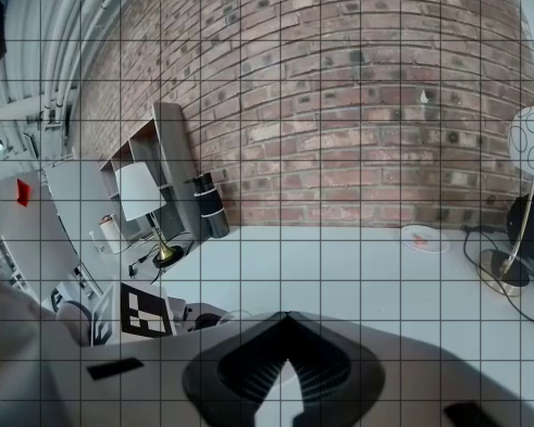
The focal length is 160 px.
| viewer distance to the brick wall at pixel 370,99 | 35.2 centimetres |
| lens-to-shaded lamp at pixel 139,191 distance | 48.8 centimetres |
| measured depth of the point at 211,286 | 39.2 centimetres |
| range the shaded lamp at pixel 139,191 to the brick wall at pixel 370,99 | 73.7 centimetres |
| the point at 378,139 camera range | 38.3 centimetres |
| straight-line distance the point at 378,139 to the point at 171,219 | 94.3 centimetres |
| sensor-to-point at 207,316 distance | 20.0 centimetres |
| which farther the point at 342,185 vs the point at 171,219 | The point at 171,219 |
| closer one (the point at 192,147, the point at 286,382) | The point at 286,382 |
